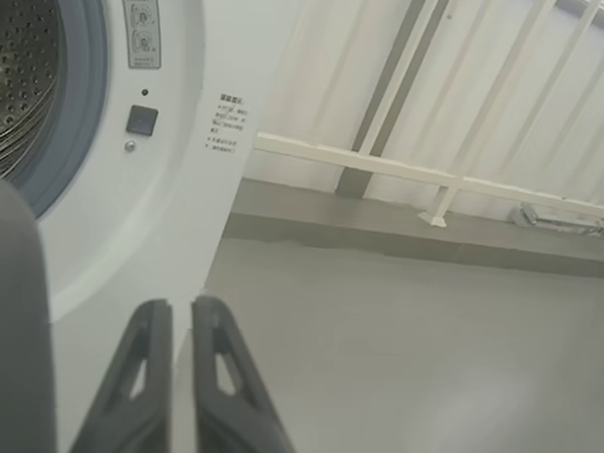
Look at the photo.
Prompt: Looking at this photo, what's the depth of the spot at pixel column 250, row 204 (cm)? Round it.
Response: Roughly 158 centimetres.

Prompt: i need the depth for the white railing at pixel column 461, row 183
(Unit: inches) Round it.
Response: It's roughly 77 inches from the lens.

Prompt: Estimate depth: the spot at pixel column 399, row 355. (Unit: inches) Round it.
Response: Approximately 51 inches.

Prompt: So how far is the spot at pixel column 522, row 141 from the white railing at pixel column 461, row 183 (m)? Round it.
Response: Roughly 0.24 metres.

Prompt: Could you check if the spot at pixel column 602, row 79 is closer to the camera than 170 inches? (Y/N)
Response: Y

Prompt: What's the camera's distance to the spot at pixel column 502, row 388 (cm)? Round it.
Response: I'd say 134 centimetres.

